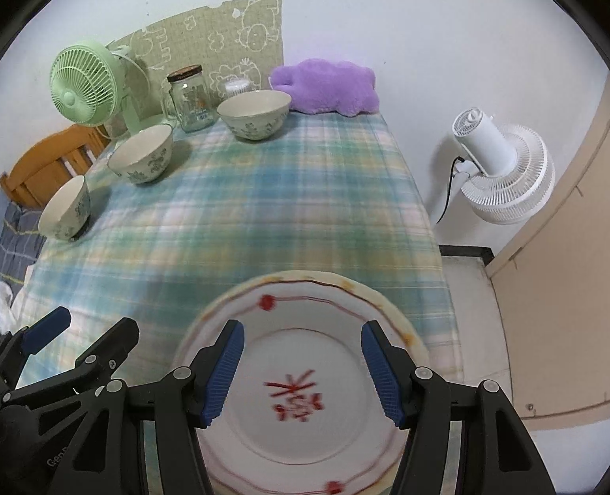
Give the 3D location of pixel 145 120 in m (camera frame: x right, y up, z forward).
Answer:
(-0.409, 0.341, 0.470)

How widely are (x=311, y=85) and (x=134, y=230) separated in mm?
409

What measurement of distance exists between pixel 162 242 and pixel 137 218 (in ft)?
0.267

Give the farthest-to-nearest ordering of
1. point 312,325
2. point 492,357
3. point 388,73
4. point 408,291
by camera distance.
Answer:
1. point 492,357
2. point 388,73
3. point 408,291
4. point 312,325

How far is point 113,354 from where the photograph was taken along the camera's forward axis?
0.089 m

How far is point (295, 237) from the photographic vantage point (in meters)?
0.276

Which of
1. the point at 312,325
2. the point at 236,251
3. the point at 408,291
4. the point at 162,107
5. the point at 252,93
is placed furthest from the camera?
the point at 162,107

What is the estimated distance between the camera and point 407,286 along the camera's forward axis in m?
0.240

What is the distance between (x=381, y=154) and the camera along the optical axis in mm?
369

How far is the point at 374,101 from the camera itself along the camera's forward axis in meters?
0.427

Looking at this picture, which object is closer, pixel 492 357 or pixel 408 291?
pixel 408 291

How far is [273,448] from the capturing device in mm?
139

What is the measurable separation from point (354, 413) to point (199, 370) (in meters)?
0.138

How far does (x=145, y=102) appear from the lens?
1.495 ft

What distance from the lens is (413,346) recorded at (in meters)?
0.164

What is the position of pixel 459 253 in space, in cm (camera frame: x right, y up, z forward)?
(79.6, -1.8, 107.2)

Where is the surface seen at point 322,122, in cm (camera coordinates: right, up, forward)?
(3.4, 24.3, 42.8)

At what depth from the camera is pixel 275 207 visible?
0.302m

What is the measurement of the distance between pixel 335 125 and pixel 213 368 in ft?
1.495

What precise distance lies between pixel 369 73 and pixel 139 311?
57.8cm

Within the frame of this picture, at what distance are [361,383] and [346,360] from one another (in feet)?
0.075

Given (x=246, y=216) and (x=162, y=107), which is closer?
(x=246, y=216)

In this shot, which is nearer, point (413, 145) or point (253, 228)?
point (253, 228)
